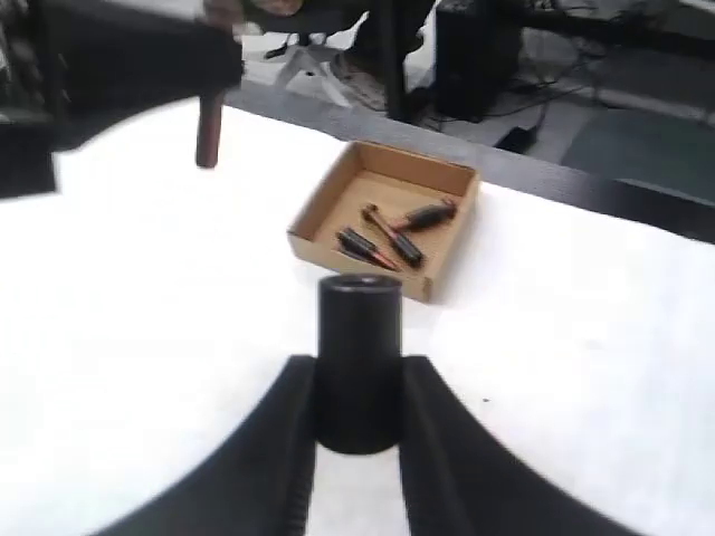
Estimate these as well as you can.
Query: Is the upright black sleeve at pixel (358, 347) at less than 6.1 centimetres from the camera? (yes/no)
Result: no
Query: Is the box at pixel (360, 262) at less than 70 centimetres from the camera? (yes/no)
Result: yes
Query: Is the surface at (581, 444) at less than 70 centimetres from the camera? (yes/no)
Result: yes
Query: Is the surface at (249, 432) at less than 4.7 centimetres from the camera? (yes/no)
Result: no
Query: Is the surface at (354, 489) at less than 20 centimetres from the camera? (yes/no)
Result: no
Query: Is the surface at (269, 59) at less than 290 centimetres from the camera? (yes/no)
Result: yes
